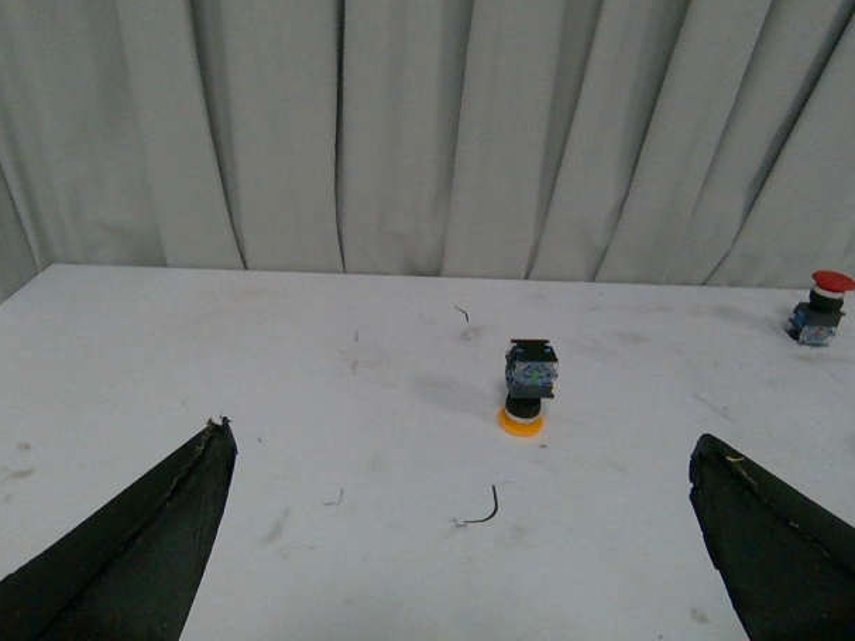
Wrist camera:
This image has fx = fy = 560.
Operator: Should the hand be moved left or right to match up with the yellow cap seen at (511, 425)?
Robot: Confirmed: right.
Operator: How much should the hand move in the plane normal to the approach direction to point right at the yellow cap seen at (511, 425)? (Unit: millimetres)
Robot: Go 81 millimetres right and 250 millimetres down.
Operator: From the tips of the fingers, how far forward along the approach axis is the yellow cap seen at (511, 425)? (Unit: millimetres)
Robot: Still 282 millimetres.
